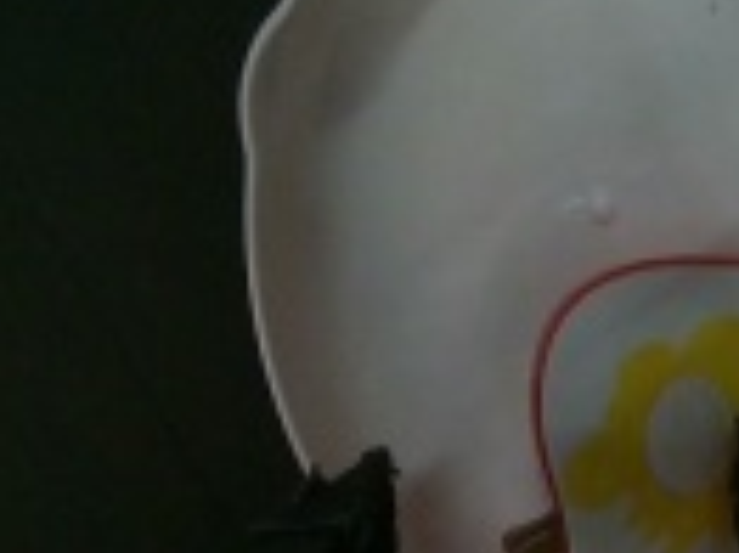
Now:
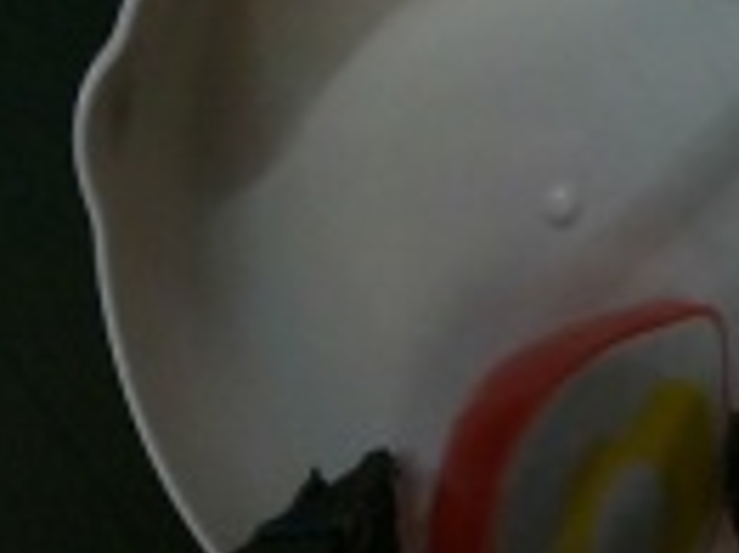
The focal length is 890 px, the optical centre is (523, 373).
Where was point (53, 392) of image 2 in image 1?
[168, 382]
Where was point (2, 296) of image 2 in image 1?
[128, 298]
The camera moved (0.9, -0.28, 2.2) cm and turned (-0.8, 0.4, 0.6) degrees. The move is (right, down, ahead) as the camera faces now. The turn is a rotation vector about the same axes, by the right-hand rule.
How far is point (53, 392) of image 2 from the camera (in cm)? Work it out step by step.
Same point in image 1: (168, 382)
Lens distortion: small
With the camera's turn undone = (168, 382) rotated by (0.8, -0.4, -0.6) degrees = (161, 373)
Shift in x = 161 − 53 = 108 px
Pixels from centre = 161 − 523 = -362 px
Depth = (focal length × move right − pixels from centre × move ahead) ÷ shift = (890 × 0.9 − (-362) × 2.2) ÷ 108 = (801 − (-796.4)) ÷ 108 = 1597.4 ÷ 108 = 14.8 cm
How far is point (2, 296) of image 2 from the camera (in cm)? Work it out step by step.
Same point in image 1: (128, 298)
Lens distortion: small, but non-square pixels can throw off triangulation
Estimated depth ≈ 14.1 cm
